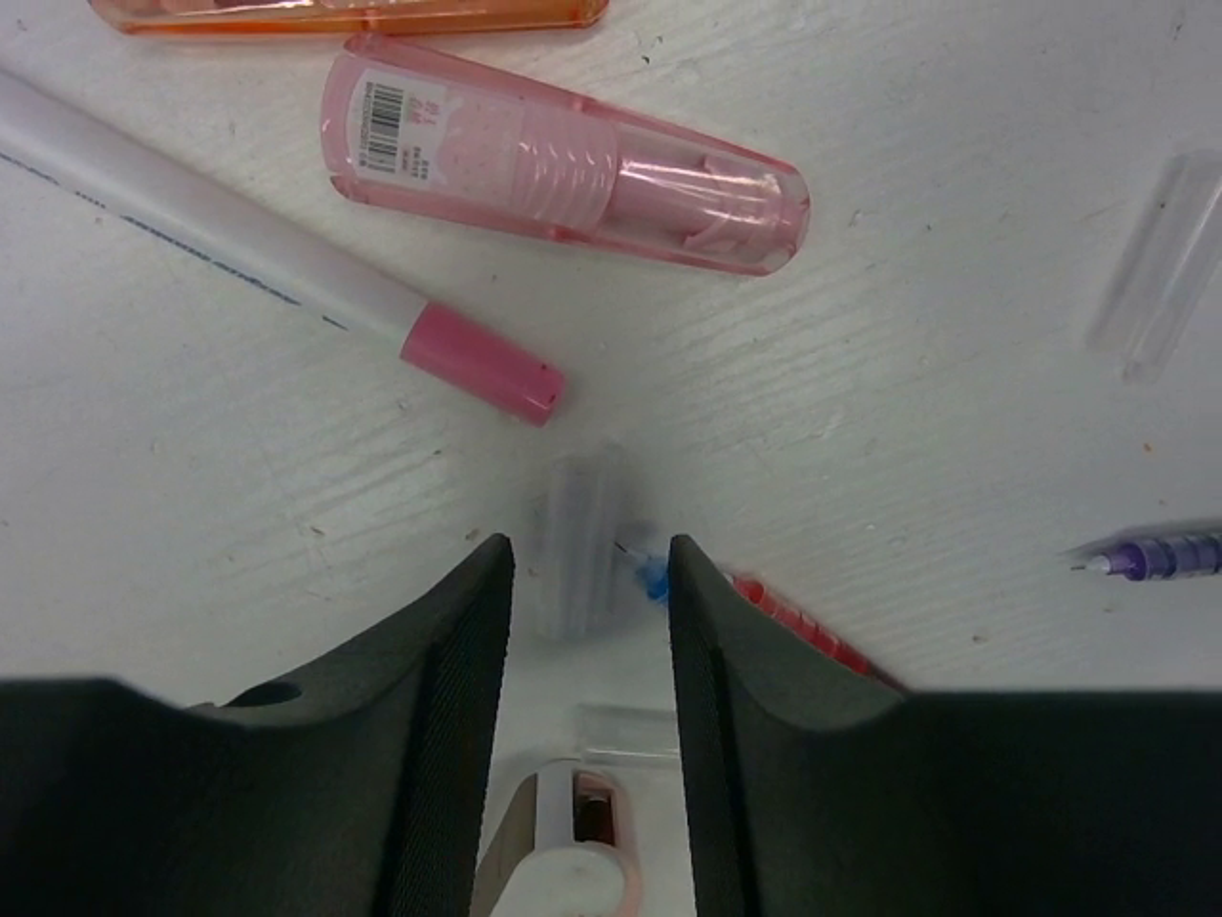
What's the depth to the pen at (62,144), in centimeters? Approx. 12.5 cm
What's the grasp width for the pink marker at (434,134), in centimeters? Approx. 2.4 cm
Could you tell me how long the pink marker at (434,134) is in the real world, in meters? Approx. 0.084 m
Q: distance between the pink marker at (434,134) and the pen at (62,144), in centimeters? Approx. 6.5 cm
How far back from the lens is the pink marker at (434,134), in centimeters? Approx. 12.2 cm
